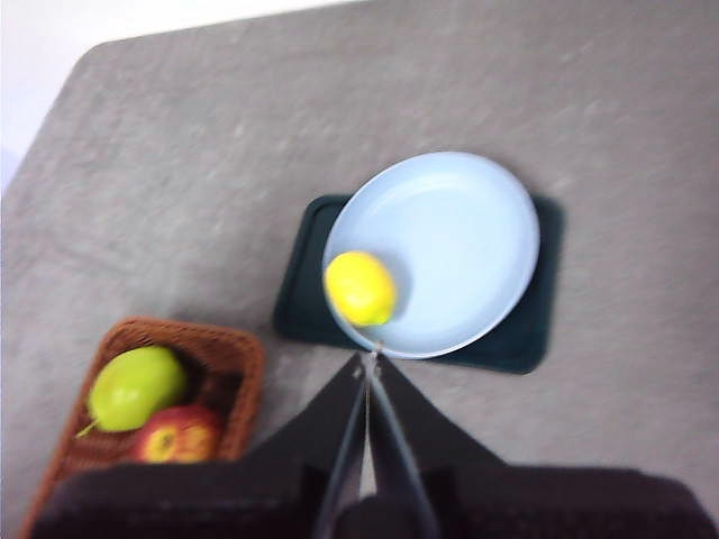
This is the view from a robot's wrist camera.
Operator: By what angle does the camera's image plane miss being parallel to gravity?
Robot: 58 deg
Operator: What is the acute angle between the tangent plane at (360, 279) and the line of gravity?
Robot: 71 deg
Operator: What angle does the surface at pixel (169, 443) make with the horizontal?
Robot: 6 deg
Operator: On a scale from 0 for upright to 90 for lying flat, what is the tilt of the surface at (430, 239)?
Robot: 85 deg
